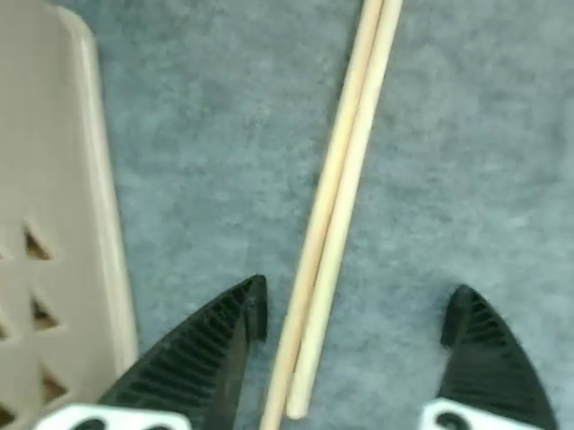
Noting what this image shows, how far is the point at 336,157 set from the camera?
136 mm

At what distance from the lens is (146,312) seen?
14.8 cm

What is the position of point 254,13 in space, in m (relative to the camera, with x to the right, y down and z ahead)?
(-0.016, -0.074, 0.148)

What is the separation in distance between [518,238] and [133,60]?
0.151 metres

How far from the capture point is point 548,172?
12.9 centimetres

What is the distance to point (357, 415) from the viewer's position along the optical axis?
133mm

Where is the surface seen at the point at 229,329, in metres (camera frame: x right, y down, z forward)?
(-0.018, 0.029, 0.104)

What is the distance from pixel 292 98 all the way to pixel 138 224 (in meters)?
0.073

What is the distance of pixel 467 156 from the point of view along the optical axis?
13.3cm

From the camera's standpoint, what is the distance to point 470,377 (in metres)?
0.086

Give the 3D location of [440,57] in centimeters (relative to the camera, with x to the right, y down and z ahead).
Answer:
(4.8, -5.3, 13.6)

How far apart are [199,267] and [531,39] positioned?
0.136 meters

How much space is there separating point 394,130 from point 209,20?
0.080 meters

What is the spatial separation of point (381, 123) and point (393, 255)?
0.045m

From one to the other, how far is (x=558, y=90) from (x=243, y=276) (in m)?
0.121

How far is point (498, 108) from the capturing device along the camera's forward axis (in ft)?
0.435

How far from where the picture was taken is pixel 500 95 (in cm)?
13.3

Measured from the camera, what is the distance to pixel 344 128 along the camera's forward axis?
136 mm
